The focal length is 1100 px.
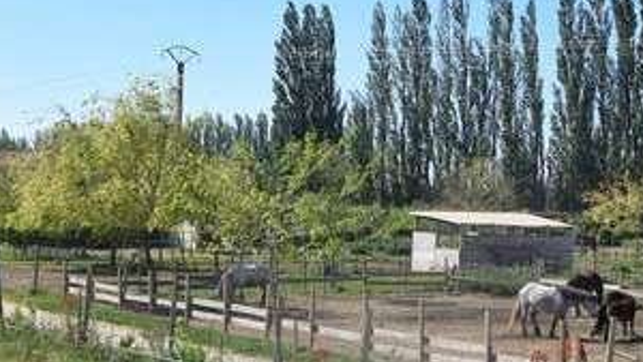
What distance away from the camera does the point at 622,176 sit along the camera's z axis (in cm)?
5909

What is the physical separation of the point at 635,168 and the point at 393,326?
39.0 metres

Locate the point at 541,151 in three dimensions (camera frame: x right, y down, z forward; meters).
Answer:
(13.59, -1.86, 67.00)

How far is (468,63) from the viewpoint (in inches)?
2706

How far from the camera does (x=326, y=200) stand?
3656cm

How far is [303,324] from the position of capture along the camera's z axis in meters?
23.7

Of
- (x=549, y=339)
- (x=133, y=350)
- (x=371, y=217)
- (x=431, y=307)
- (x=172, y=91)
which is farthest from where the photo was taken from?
(x=371, y=217)

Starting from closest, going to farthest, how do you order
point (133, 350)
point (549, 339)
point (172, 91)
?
point (133, 350) → point (549, 339) → point (172, 91)

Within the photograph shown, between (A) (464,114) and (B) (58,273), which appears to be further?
(A) (464,114)

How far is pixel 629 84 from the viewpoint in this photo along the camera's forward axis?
61.6 metres

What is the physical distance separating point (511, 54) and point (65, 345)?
174 feet

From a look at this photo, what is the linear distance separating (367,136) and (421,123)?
3.84 m

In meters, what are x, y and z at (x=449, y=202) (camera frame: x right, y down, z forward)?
(7.22, 1.22, 61.70)

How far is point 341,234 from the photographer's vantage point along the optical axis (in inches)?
1611

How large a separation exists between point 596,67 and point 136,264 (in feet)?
112

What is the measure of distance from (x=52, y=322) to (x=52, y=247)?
105 feet

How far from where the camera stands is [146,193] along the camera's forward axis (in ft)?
105

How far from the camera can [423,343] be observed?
1602 centimetres

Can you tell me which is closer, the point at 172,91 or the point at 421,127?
the point at 172,91

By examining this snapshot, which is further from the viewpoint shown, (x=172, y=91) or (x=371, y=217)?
(x=371, y=217)

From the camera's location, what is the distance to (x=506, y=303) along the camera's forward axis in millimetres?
32616

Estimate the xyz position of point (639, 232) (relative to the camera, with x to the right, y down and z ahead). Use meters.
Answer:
(16.25, 2.64, 54.88)

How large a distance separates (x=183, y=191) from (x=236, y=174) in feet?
10.2
